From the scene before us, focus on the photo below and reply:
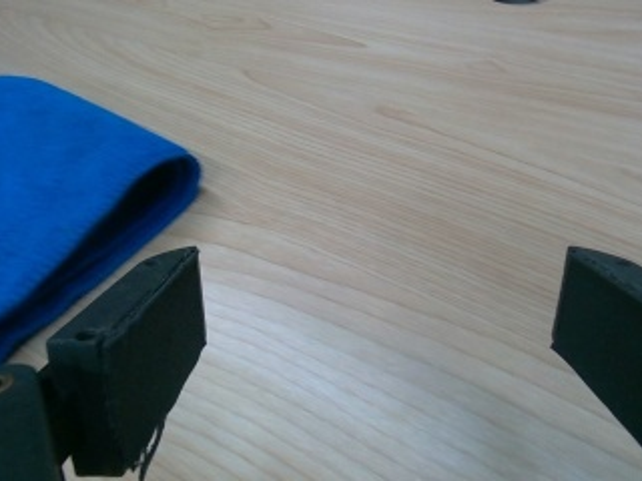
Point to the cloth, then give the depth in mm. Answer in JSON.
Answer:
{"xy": [19, 201], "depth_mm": 193}

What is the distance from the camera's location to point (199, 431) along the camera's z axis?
0.458 feet

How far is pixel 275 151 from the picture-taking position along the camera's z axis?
21.6cm

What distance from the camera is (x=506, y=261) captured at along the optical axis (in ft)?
0.526

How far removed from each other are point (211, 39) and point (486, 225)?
226mm

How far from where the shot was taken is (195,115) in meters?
0.244

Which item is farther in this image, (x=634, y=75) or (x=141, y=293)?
(x=634, y=75)

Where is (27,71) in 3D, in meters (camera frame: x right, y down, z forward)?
(-0.196, -0.113, 0.299)

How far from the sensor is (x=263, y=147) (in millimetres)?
219

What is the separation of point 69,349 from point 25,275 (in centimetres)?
12.5

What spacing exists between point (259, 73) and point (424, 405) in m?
0.209

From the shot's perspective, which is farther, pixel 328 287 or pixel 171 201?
pixel 171 201

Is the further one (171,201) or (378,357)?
(171,201)

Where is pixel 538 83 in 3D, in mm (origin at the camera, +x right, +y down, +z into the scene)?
(114, -83, 222)

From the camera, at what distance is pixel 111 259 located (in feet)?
0.604

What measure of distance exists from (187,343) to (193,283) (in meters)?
0.012

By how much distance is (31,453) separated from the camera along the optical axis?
1.95 inches

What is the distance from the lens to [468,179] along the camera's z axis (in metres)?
0.188
